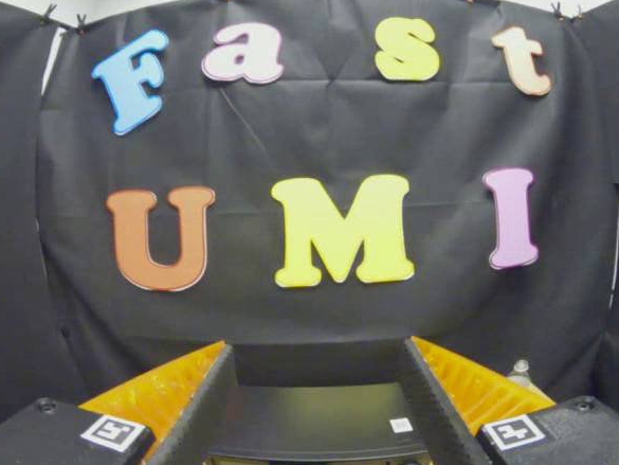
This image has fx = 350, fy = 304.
Measure how far the point at column 218, row 43 and the point at column 481, row 118 are from each other. (Unit: cm) Leave out the unit. Answer: 84.2
i need the depth for the toaster oven at column 316, row 463
(Unit: cm) Leave out the unit. Answer: 37.4
If you stretched a string from the toaster oven at column 316, row 463 straight to the point at column 329, row 66, how long would it be, in cm? Leave out the unit. Answer: 104.7
Estimate the distance that separates the point at column 350, row 103 and the point at column 488, row 47. (Unit: cm) Leave out the unit. Answer: 56.3
